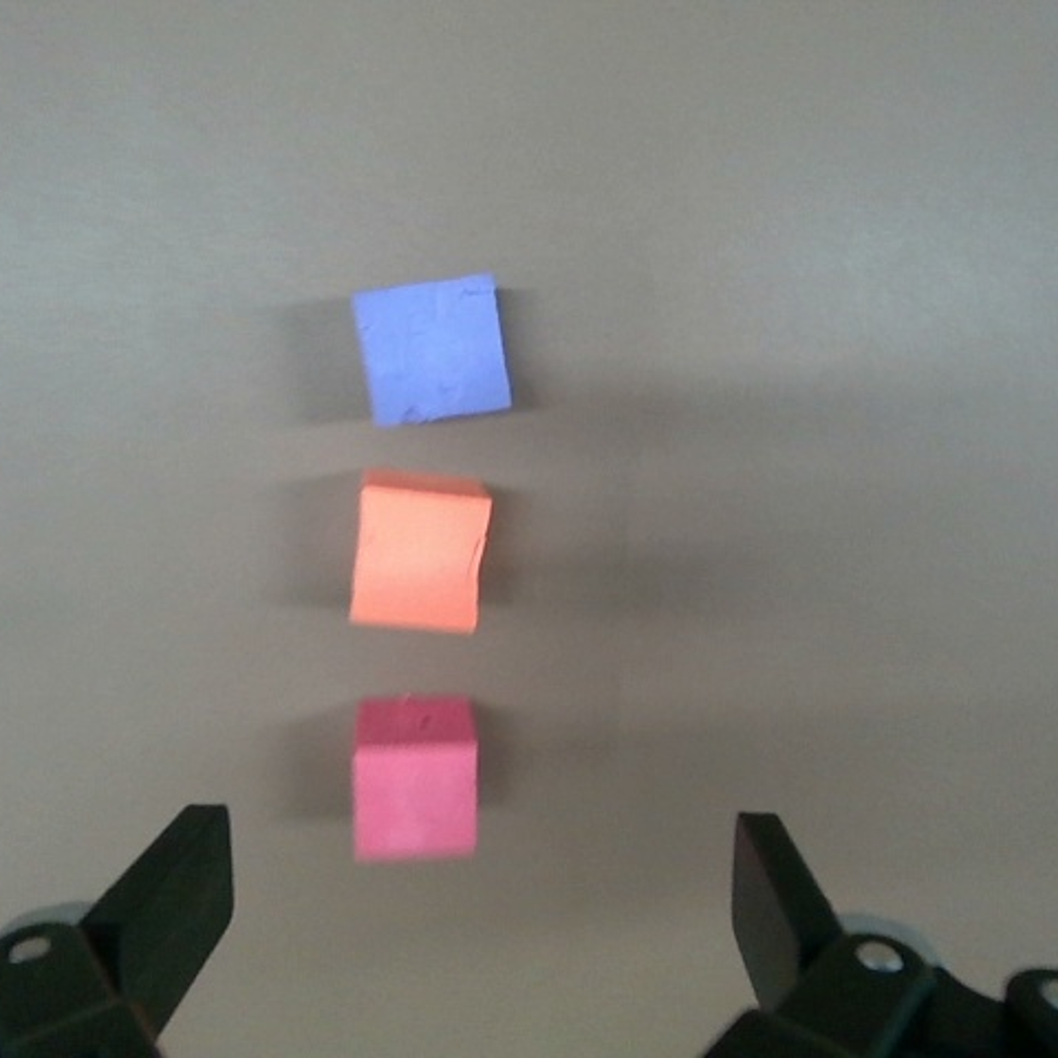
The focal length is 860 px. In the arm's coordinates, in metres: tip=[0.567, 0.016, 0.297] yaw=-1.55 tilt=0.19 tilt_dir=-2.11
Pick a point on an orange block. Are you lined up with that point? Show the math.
Orange block: at (422, 519)
Where the gripper would land: (430, 575)
Gap right in the image: about -0.002 m
Gap up in the image: about 0.027 m
Image right, in the arm's axes = (cos(yaw), sin(yaw)) = (cos(-1.55), sin(-1.55)) = (0.021, -1.000)
Image up, in the arm's axes = (-sin(yaw), cos(yaw)) = (1.000, 0.021)
Move = gap right * image right + gap up * image up = -0.002 * (0.021, -1.000) + 0.027 * (1.000, 0.021) = (0.027, 0.003) m
Goal = tip + move = (0.567, 0.016) + (0.027, 0.003) = (0.594, 0.019) m
Distance to move = sqrt(0.027^2 + 0.003^2) = 0.027 m
Lined up (within 0.02 m)? 0.027 >= 0.02, so no
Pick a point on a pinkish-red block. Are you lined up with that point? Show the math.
Pinkish-red block: at (415, 743)
Where the gripper would land: (430, 575)
Gap right in the image: about -0.012 m
Gap up in the image: about -0.087 m
Image right, in the arm's axes = (cos(yaw), sin(yaw)) = (cos(-1.55), sin(-1.55)) = (0.021, -1.000)
Image up, in the arm's axes = (-sin(yaw), cos(yaw)) = (1.000, 0.021)
Move = gap right * image right + gap up * image up = -0.012 * (0.021, -1.000) + (-0.087) * (1.000, 0.021) = (-0.087, 0.010) m
Goal = tip + move = (0.567, 0.016) + (-0.087, 0.010) = (0.480, 0.026) m
Distance to move = sqrt((-0.087)^2 + 0.010^2) = 0.088 m
Lined up (within 0.02 m)? 0.088 >= 0.02, so no
